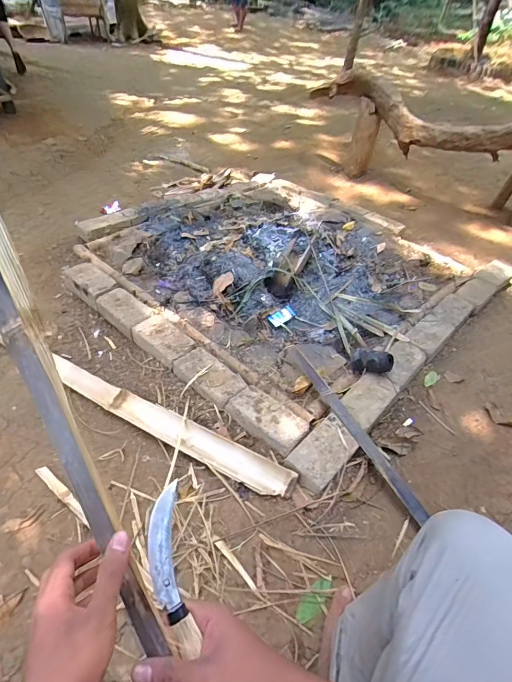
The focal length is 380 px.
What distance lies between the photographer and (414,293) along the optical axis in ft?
5.14

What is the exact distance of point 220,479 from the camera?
35.35 inches

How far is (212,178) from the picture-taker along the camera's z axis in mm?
2258

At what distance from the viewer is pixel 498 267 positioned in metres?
1.83

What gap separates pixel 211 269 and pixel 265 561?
3.586ft

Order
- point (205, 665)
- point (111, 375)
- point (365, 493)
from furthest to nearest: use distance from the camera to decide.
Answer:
point (111, 375)
point (365, 493)
point (205, 665)

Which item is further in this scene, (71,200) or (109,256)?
(71,200)

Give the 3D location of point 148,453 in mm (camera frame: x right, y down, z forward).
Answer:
(-275, 286, 969)

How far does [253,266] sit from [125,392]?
76.3cm

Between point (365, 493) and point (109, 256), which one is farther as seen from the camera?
point (109, 256)

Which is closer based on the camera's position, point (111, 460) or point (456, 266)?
point (111, 460)

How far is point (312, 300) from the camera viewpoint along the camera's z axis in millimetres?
1510

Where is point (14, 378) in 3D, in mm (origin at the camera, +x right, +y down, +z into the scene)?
(-717, 113, 1130)

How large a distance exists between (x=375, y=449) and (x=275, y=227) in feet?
4.00

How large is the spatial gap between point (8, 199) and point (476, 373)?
2453mm

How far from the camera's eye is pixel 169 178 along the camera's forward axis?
2568 millimetres

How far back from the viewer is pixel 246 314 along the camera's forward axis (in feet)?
4.74

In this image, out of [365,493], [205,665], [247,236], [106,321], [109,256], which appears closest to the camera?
[205,665]

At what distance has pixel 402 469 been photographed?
38.31 inches

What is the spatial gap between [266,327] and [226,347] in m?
0.25

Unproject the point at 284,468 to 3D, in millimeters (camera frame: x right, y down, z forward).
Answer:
(66, 294, 878)

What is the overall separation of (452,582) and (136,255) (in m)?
1.56

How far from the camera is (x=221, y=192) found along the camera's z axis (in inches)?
83.46
